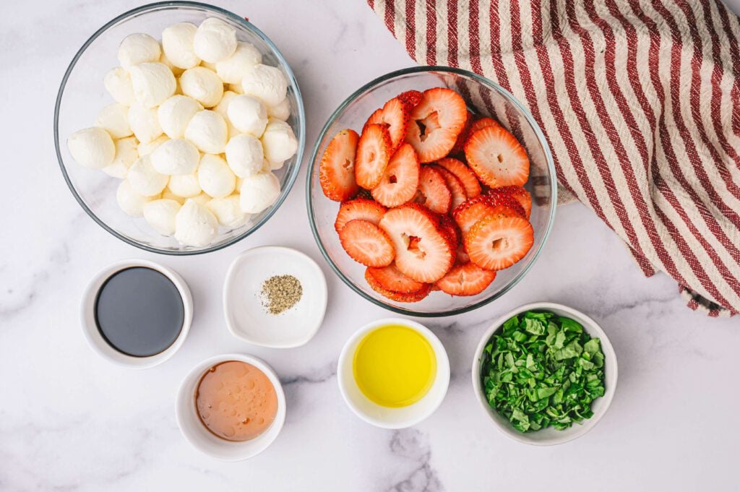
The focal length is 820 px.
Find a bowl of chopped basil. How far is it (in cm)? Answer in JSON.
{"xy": [545, 373], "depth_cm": 53.7}
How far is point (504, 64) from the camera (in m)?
0.512
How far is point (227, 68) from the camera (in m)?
0.503
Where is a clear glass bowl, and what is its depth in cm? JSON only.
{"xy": [479, 104], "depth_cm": 51.6}
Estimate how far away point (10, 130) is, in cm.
56.5
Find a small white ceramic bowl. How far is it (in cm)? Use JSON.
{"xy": [596, 403], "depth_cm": 54.9}
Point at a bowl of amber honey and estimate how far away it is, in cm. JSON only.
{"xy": [231, 407], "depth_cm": 57.8}
